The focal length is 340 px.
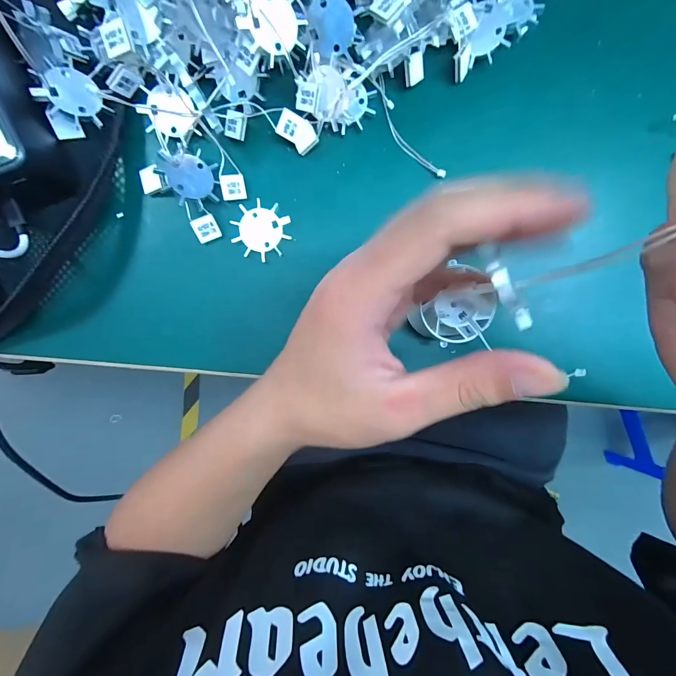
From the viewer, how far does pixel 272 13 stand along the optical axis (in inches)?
7.60

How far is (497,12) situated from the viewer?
0.220 meters

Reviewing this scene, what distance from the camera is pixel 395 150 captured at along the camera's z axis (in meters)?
0.241

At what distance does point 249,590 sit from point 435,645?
0.121 meters

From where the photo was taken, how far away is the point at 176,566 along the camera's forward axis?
24.8 cm

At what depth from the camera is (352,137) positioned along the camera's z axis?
238 millimetres

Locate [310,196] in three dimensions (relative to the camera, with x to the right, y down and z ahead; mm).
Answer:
(-19, -100, 241)

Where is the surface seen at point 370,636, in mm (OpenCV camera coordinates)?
(20, 180, 206)

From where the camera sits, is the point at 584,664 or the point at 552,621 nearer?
the point at 584,664

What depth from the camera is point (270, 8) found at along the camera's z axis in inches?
7.55

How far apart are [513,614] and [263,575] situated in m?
0.170

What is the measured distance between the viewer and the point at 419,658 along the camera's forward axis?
0.600 feet

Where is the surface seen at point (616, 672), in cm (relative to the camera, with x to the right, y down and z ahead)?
(15.4, 18.5, 18.9)

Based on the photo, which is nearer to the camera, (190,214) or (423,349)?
(190,214)

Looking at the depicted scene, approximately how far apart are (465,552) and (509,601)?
0.135 feet

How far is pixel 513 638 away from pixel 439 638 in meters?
0.063

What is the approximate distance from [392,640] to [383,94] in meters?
0.343

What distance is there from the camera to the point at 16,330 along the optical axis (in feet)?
0.753

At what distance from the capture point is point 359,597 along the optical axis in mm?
230

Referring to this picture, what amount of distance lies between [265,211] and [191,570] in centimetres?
26.1
